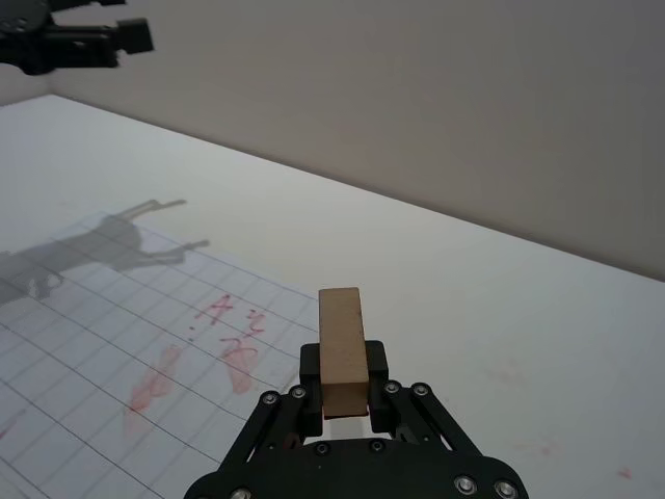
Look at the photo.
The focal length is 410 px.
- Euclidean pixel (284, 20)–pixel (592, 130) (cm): 32.3
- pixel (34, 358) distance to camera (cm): 29.8
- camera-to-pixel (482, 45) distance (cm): 35.7
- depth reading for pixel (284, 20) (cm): 43.4
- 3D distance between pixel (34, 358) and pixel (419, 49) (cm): 41.4
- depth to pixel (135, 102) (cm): 60.8
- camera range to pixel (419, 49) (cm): 38.5
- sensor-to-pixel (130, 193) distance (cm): 46.0
